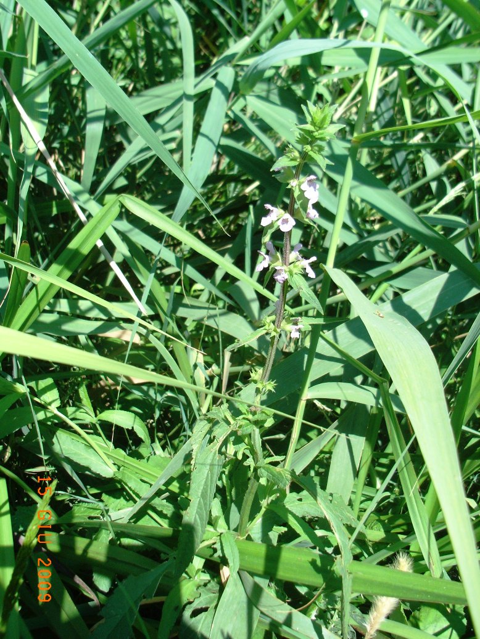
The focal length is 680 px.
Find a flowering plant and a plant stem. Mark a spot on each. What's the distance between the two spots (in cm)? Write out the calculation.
Flowering plant: at (289, 217), depth ≈ 41.3 cm
Plant stem: at (267, 365), depth ≈ 44.9 cm
Difference across the image ≈ 9.4 cm
Depth difference = 44.9 - 41.3 = 3.6 cm
Distance = sqrt(difference across the image^2 + depth difference^2) = sqrt(9.4^2 + 3.6^2) = 10.1 cm
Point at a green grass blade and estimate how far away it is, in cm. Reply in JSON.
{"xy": [206, 139], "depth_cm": 59.2}
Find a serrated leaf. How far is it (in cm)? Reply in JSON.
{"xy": [198, 505], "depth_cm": 41.5}
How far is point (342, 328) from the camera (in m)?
0.53
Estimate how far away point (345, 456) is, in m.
0.54
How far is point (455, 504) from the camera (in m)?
0.32
